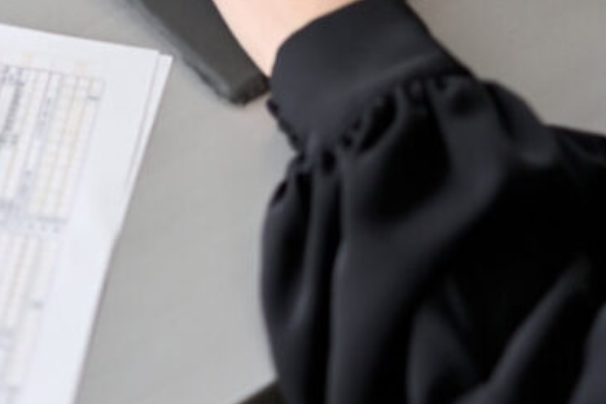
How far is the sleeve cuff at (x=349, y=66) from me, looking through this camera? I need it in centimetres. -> about 85.9 cm
